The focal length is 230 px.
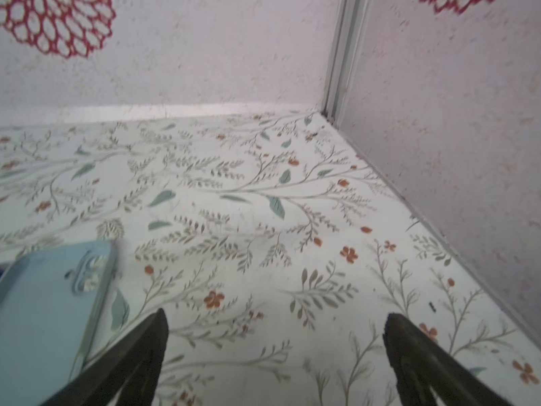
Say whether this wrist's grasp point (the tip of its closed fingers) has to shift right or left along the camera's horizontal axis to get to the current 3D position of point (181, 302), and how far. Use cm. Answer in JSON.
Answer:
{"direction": "left", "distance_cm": 7.2}

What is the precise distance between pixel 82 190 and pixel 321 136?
0.332 m

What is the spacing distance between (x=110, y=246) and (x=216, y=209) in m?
0.101

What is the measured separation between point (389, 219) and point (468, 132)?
0.135 meters

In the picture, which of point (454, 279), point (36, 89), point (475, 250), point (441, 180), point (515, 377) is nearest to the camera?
point (515, 377)

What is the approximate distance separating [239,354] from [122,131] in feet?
1.161

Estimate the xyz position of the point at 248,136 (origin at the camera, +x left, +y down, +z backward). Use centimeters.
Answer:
(3.5, -10.0, -36.7)

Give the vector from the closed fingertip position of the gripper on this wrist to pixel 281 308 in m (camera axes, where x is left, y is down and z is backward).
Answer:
(-0.007, 0.029, -0.085)

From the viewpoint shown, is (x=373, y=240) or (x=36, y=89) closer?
(x=373, y=240)

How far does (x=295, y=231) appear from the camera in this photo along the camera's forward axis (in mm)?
235

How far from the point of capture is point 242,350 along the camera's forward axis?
0.160 meters

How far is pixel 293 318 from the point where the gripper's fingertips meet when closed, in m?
0.089

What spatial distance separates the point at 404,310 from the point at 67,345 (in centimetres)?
24.7

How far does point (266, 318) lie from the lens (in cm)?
17.5

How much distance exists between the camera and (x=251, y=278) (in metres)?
0.197

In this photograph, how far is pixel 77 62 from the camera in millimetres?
367

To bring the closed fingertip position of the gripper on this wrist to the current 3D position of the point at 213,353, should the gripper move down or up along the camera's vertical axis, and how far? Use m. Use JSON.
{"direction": "down", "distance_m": 0.048}

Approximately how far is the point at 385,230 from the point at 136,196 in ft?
0.911

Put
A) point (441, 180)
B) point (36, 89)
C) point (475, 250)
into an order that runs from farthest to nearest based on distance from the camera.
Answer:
point (36, 89) > point (441, 180) > point (475, 250)

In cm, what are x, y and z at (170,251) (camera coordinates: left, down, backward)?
(9.2, 4.2, -21.3)

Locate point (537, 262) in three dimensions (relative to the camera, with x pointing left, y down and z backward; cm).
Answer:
(-25.8, 5.4, -21.0)

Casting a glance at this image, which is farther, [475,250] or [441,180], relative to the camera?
[441,180]

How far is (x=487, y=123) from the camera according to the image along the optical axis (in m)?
0.233

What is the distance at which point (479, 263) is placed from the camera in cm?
26.0

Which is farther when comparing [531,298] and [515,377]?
[531,298]

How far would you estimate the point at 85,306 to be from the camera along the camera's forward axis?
0.178m

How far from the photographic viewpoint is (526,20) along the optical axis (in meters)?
0.193
